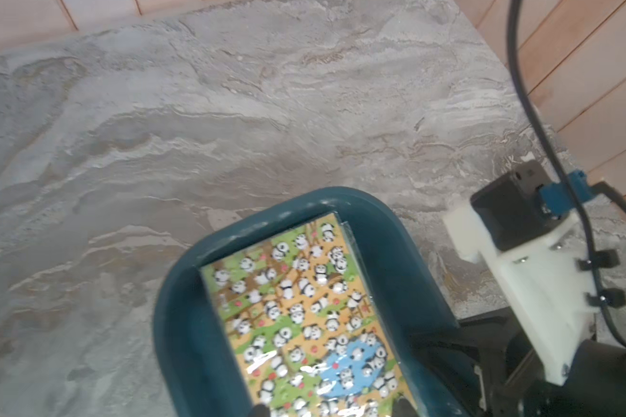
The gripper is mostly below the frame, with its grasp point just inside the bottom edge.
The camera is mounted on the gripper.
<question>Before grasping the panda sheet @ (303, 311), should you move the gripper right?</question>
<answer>no</answer>
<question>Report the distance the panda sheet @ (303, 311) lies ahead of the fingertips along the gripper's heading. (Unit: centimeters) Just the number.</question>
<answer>10</answer>
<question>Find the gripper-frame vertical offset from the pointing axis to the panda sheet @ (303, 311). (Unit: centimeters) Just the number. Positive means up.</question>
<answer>-5</answer>
